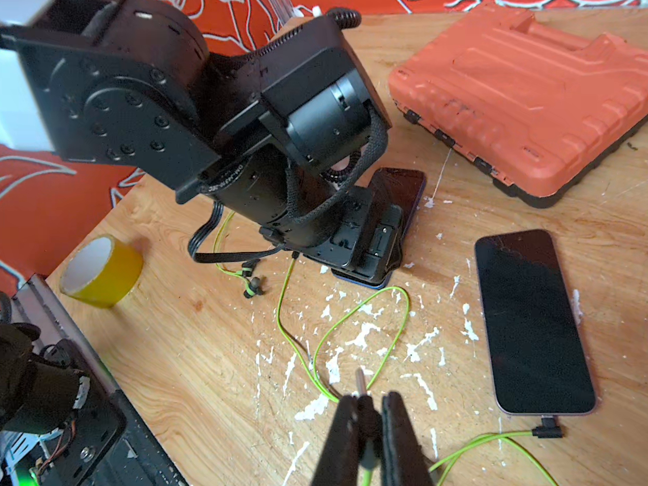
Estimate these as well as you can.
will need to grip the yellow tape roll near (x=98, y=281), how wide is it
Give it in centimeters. 10 cm
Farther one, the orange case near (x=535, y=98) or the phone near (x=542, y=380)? the orange case
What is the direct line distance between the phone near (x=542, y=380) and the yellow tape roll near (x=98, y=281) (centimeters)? 54 cm
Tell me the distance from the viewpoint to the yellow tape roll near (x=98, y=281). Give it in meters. 0.46 m
